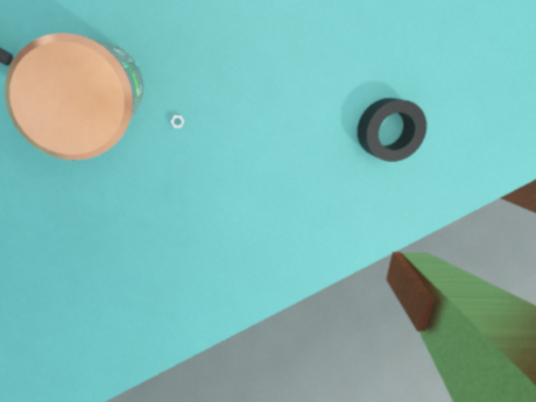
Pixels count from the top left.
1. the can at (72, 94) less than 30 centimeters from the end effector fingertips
yes
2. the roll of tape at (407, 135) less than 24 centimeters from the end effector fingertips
no
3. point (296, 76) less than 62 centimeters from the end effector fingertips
yes
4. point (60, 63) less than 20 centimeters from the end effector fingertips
yes
